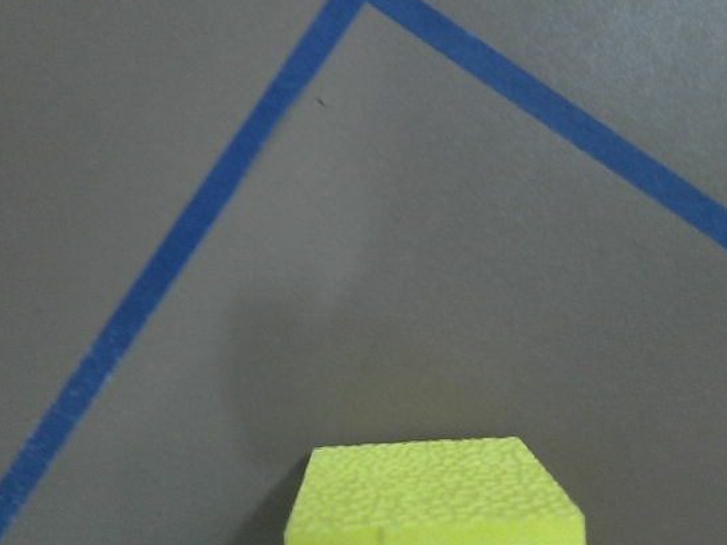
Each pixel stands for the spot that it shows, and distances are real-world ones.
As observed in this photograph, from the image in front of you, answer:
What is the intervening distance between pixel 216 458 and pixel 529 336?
10.1 centimetres

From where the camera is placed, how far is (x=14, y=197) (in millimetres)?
192

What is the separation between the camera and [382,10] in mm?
186

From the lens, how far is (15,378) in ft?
0.629

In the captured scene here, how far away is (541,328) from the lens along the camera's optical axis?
7.26 inches

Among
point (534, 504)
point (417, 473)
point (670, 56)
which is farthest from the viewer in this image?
point (670, 56)

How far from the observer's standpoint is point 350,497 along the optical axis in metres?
0.143

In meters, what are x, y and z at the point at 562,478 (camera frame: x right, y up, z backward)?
(0.059, -0.061, -0.184)

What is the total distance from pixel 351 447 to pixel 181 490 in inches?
2.14

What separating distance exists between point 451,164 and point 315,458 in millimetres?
94

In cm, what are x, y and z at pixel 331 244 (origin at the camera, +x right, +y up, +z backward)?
(-1.0, 0.9, -18.7)

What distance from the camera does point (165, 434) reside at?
0.623 ft

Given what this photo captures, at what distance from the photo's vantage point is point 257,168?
0.188 m

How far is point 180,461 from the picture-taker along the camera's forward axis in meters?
0.190

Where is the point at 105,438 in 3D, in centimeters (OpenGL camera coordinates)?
(-7.8, -5.0, -19.1)

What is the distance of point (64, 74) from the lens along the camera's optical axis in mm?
191

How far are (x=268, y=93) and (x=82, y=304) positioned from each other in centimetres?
8.6

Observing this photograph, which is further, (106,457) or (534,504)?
(106,457)

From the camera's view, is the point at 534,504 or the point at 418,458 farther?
the point at 418,458

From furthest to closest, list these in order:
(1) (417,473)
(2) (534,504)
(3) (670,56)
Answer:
1. (3) (670,56)
2. (1) (417,473)
3. (2) (534,504)

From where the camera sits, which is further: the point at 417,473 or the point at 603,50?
the point at 603,50

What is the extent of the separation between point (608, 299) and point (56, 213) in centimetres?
17.0

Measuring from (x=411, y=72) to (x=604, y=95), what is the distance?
5.9 centimetres
